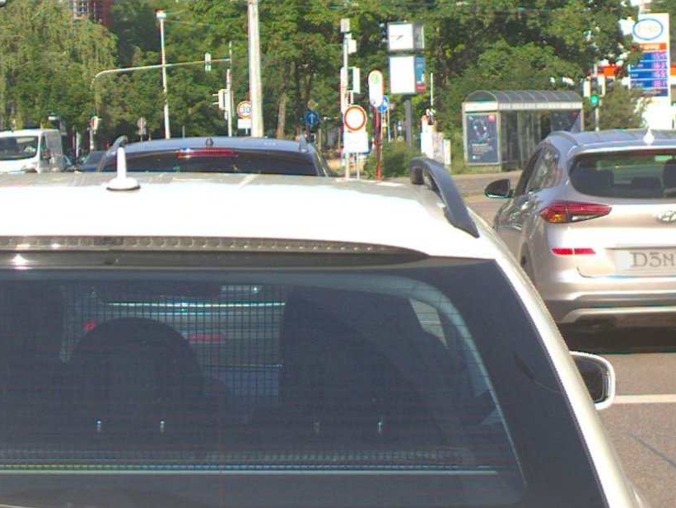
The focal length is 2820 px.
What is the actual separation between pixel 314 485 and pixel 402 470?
0.48m

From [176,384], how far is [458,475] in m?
0.44

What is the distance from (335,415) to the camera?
12.2 feet

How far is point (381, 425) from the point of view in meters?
3.72

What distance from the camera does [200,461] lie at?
3.74 meters

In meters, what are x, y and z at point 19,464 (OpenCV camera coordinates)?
(-0.43, 0.28, 3.82)

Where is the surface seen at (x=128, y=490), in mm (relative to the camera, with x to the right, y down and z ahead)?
(-261, 291, 3507)

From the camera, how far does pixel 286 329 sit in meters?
3.85

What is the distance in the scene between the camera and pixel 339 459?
11.9 ft

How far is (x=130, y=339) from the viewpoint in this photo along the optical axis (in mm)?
3817

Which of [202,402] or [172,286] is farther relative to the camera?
[172,286]

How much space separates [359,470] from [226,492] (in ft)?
0.60

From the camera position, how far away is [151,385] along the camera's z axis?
153 inches

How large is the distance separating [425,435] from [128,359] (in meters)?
0.41

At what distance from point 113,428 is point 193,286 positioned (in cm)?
31

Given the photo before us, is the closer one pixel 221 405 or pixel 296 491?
pixel 296 491

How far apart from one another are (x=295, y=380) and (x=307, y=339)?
249 mm

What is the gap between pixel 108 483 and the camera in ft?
12.3

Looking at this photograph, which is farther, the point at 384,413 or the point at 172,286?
the point at 172,286

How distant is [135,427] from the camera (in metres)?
3.71

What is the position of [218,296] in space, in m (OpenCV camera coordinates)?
(-0.16, 0.06, 3.88)
